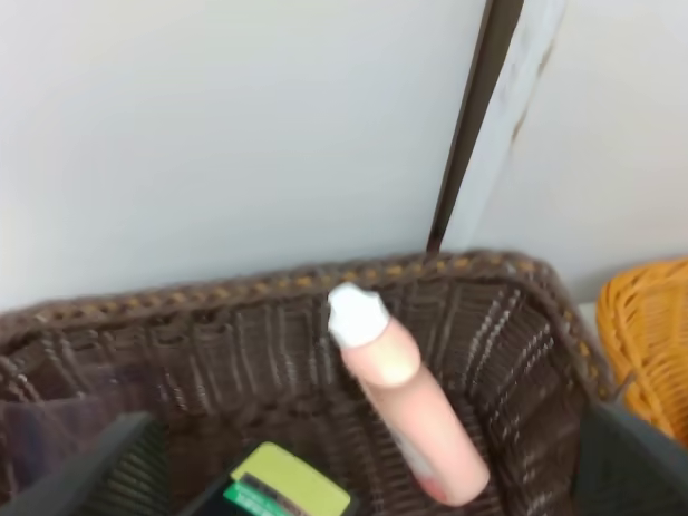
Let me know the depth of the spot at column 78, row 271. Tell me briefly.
39.8 cm.

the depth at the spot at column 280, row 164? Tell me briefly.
Maybe 34.4 cm.

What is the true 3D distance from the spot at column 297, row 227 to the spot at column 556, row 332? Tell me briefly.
Roughly 15.4 cm.

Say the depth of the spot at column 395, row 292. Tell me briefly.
35.5 cm from the camera.

